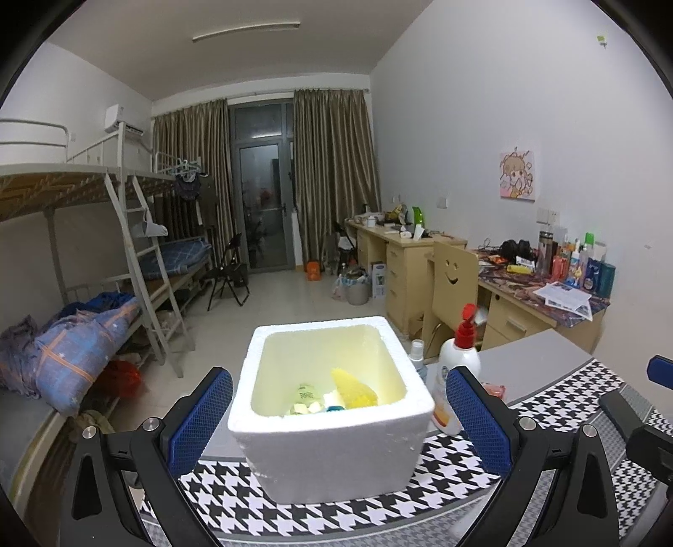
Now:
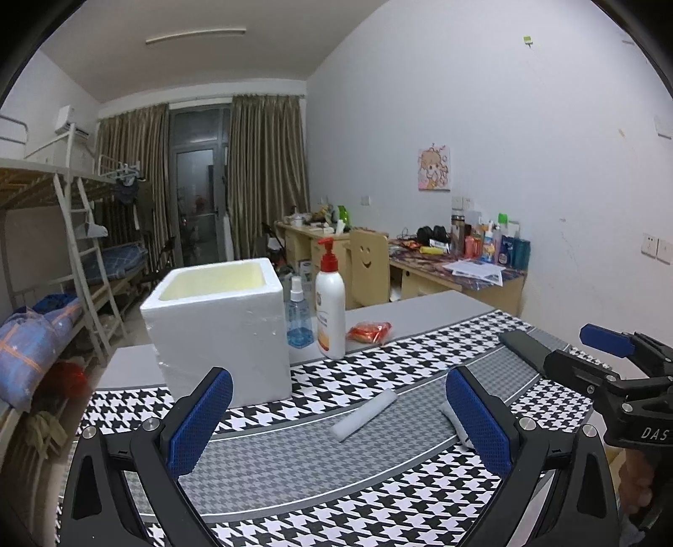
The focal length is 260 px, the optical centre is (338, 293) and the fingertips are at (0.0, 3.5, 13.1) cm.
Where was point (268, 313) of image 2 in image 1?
[411, 433]
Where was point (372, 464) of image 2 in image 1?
out of view
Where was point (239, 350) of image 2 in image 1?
[361, 464]
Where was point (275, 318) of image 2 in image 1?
[418, 435]
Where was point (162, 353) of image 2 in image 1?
[260, 468]
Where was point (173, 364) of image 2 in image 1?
[271, 476]
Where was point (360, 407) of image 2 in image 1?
[477, 499]
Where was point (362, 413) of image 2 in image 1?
[480, 509]
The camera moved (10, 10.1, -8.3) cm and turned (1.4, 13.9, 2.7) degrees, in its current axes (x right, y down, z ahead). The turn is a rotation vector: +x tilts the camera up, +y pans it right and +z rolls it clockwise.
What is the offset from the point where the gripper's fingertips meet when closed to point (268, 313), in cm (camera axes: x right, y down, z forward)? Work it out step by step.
In image 1: (411, 433)
Lens distortion: too large to triangulate
Depth ≈ 28.5 cm
Right of the camera ≈ -7.9 cm
Down from the camera ≈ 2.3 cm
Offset = (right, down, depth) - fingertips = (-7.9, 2.3, 28.5) - (0.0, 3.5, 13.1) = (-7.9, -1.2, 15.4) cm
Between the fingers? no
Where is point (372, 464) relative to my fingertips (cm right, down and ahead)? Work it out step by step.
In image 1: out of view, so can't triangulate
Depth ≈ 23.4 cm
Right of the camera ≈ 3.7 cm
Down from the camera ≈ 18.4 cm
Offset = (right, down, depth) - fingertips = (3.7, 18.4, 23.4) - (0.0, 3.5, 13.1) = (3.7, 14.9, 10.3) cm
Between the fingers? no
